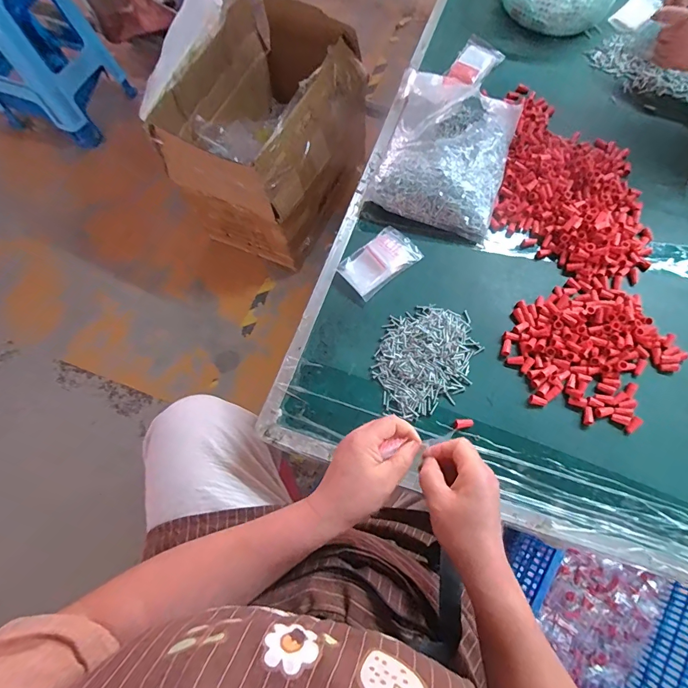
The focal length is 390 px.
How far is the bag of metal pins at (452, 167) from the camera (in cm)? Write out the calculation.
Opposite edges: (473, 86), (424, 224)
True size ≈ 23.8 cm
Size in the image = √((473 − 424)² + (224 − 86)²) = 146 px
Distance from the camera = focal length × true size ÷ size in the image = 390 × 23.8 ÷ 146 = 63.6 cm
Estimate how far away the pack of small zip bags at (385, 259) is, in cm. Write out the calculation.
Opposite edges: (349, 285), (408, 238)
True size ≈ 11.4 cm
Size in the image = √((408 − 349)² + (285 − 238)²) = 75 px
Distance from the camera = focal length × true size ÷ size in the image = 390 × 11.4 ÷ 75 = 59.3 cm
